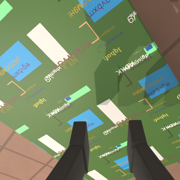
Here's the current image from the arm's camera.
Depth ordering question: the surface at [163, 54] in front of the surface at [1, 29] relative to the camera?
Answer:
No
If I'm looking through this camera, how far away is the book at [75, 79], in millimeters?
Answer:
Around 120 millimeters
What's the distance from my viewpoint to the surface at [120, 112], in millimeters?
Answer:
Around 133 millimeters
